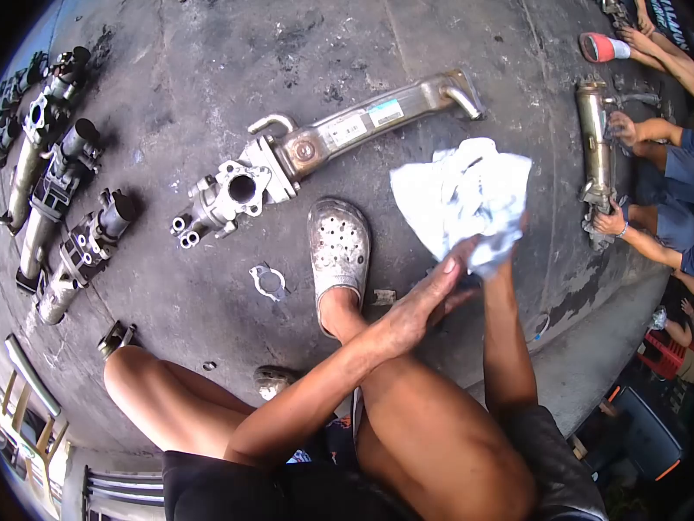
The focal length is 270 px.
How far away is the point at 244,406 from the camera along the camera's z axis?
39.6cm

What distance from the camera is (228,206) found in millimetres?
357

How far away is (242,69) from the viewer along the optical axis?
0.348 meters

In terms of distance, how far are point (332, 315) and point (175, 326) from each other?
0.416m

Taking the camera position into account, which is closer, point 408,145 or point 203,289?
point 408,145

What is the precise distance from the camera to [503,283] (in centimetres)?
29.4

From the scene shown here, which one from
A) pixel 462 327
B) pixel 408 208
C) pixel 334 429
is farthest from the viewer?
pixel 462 327

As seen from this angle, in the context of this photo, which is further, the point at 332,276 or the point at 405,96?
the point at 332,276

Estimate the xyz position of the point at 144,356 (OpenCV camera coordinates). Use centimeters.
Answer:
(-35.7, 16.2, 34.1)

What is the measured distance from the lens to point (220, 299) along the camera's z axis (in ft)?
1.751

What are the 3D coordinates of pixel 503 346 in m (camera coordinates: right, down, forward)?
(0.211, 0.116, 0.302)

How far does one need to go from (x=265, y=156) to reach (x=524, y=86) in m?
0.595

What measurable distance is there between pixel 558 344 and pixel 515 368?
34.34 inches

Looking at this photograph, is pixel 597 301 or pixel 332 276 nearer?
pixel 332 276

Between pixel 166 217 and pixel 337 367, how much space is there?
0.440m

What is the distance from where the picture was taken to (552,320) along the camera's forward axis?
2.661ft

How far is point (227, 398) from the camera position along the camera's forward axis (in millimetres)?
387

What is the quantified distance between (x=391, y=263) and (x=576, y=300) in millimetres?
925

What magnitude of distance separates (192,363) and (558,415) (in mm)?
1161

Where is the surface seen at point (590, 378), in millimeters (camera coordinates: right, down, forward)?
(941, 457, 623)

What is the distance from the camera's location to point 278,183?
0.345m

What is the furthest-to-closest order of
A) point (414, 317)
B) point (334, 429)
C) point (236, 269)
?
point (236, 269) → point (334, 429) → point (414, 317)

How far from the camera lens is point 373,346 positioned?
25.7 centimetres
